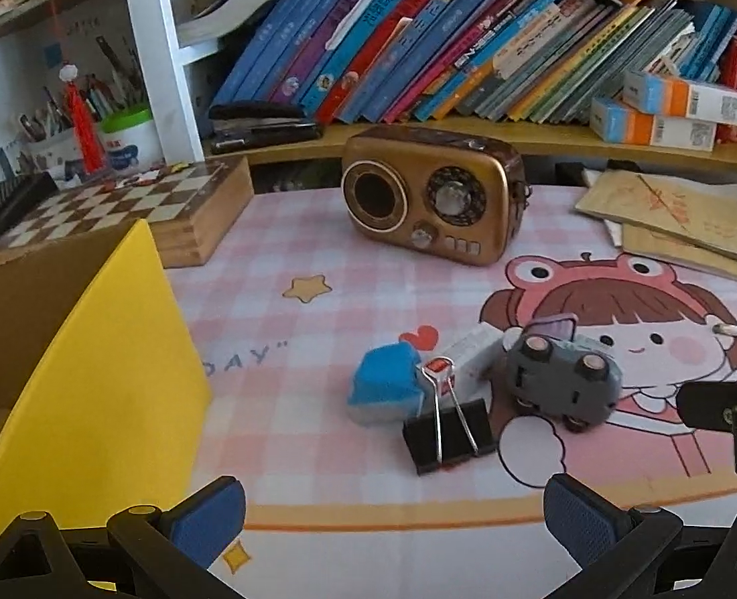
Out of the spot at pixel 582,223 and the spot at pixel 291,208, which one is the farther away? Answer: the spot at pixel 291,208
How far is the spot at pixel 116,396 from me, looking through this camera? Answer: 18 cm
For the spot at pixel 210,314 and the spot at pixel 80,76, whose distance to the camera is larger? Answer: the spot at pixel 80,76
